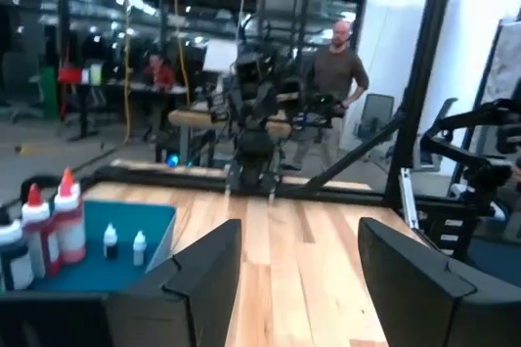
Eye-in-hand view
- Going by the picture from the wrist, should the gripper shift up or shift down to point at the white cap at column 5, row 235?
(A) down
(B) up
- (A) down
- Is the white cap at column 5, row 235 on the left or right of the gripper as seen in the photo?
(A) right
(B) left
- (B) left
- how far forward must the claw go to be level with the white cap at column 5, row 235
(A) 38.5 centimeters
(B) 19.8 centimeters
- (B) 19.8 centimeters
